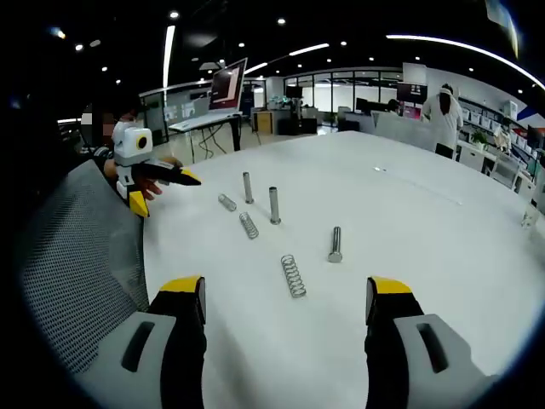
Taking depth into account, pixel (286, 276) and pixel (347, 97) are 225.0 inches apart.
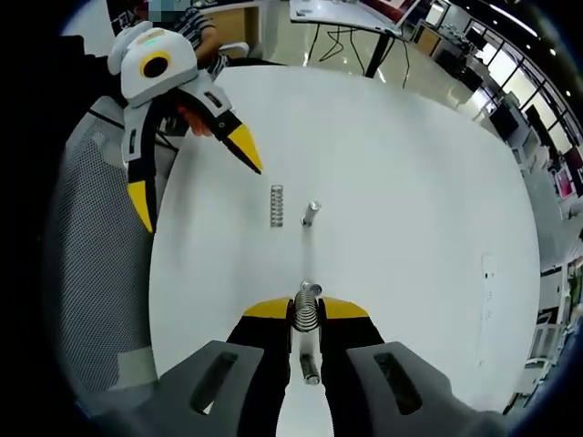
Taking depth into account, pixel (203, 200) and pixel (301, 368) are 9.6 inches apart.
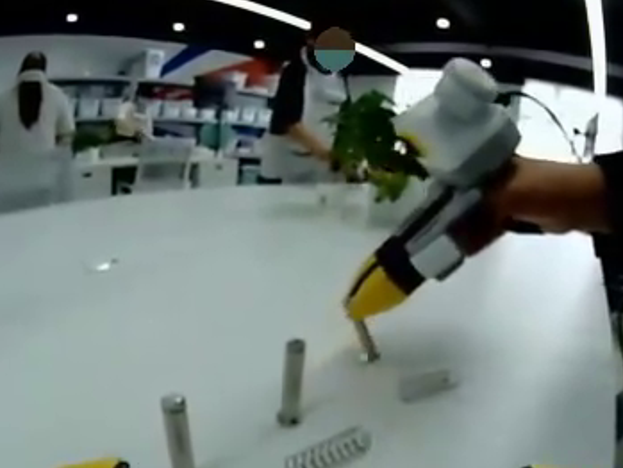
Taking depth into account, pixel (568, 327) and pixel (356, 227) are 20.1 inches apart.
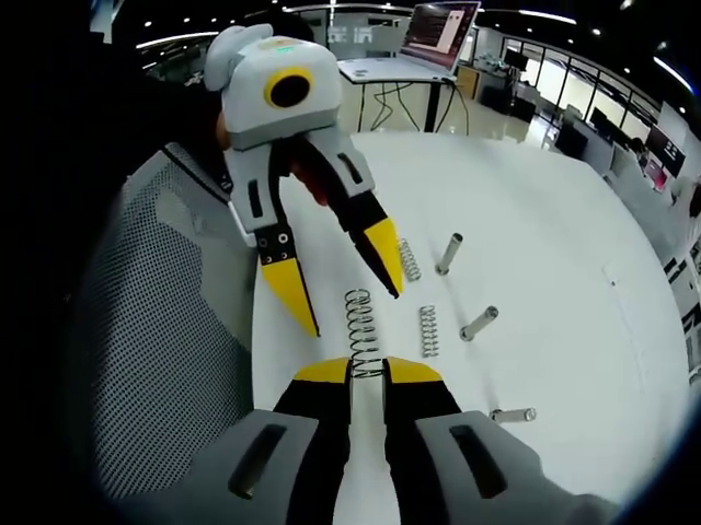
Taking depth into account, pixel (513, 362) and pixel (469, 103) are 192.2 inches apart.
